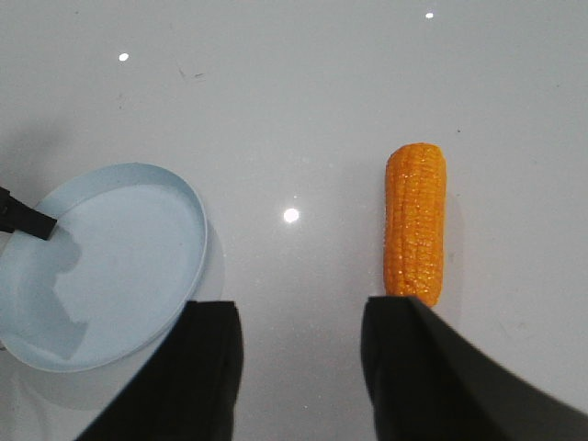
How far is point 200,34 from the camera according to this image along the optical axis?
53.4 centimetres

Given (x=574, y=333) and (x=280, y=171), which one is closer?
(x=574, y=333)

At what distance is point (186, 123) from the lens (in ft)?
1.511

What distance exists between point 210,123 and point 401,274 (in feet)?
0.837

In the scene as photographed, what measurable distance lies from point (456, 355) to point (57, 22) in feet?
2.257

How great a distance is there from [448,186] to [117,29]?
455 millimetres

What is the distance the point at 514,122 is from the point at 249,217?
0.769 ft

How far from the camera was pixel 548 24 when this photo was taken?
42.8 centimetres

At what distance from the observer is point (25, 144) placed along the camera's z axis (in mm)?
495

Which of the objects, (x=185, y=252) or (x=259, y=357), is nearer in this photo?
(x=259, y=357)

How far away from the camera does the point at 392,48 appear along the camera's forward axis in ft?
1.493

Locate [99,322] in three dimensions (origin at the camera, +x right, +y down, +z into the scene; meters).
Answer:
(-0.151, 0.089, 0.359)

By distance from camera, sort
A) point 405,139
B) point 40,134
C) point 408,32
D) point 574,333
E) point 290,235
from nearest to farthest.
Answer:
point 574,333, point 290,235, point 405,139, point 408,32, point 40,134

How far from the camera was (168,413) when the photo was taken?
0.250 feet

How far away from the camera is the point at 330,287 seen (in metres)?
0.337

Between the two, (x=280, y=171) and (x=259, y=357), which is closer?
(x=259, y=357)

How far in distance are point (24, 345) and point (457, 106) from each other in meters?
0.407

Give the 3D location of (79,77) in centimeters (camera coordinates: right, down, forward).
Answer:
(-24.9, -15.6, 53.8)

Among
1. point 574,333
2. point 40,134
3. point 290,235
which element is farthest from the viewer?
point 40,134

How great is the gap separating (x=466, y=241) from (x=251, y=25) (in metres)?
0.348

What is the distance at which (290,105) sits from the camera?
444 mm

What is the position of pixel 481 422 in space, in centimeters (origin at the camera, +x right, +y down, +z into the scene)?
(2.9, 3.3, 7.0)

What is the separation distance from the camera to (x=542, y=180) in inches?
13.65
